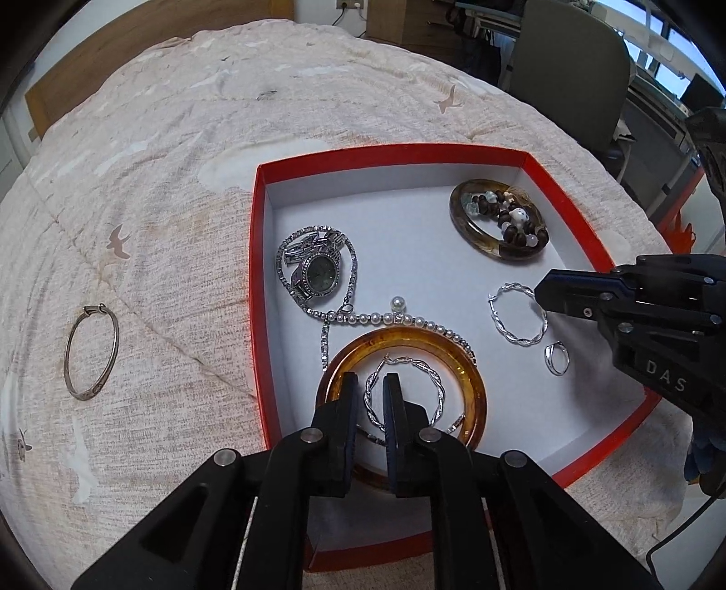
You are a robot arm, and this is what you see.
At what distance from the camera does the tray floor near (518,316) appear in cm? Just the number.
14.8
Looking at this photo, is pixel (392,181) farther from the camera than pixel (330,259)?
yes
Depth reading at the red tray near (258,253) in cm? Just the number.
12.7
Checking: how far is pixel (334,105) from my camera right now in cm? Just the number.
25.5
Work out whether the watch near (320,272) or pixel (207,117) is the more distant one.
pixel (207,117)
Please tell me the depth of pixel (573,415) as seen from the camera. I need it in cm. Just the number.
12.1
